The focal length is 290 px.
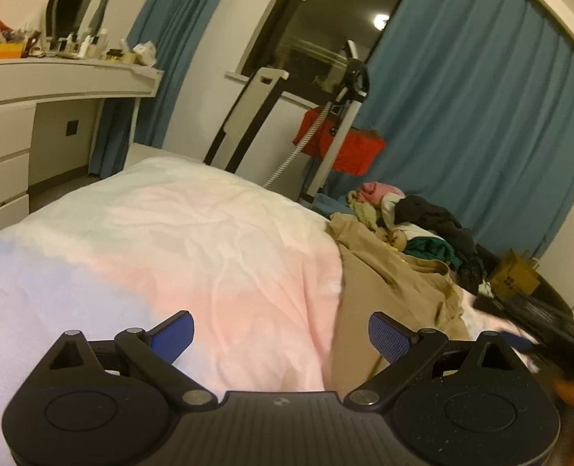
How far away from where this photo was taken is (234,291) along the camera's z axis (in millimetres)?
278

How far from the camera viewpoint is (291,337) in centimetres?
25.9

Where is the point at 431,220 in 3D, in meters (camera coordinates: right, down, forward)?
(0.621, -0.058, 1.121)

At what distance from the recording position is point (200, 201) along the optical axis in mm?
392

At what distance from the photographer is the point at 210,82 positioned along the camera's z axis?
145.3cm

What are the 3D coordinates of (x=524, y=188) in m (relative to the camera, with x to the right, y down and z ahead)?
(1.516, -0.307, 1.337)

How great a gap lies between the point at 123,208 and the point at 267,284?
194mm

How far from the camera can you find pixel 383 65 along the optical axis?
3.936 ft

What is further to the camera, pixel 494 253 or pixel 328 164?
pixel 494 253

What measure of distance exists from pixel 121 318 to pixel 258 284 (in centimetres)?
15.2

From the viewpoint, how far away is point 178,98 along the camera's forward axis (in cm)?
150.0

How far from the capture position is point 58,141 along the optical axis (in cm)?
115.7

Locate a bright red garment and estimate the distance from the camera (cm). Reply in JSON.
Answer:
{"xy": [359, 152], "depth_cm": 110.5}

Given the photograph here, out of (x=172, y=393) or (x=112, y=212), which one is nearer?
(x=172, y=393)

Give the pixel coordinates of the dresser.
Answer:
(7, 132)

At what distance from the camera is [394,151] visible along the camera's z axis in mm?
1407

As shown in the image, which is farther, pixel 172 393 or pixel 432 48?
pixel 432 48

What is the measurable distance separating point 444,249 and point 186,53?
5.454ft

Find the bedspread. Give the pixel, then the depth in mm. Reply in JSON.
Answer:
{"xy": [187, 247], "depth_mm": 298}

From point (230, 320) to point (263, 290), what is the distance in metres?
0.06

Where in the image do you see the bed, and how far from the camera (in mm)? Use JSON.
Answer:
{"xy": [164, 247], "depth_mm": 280}
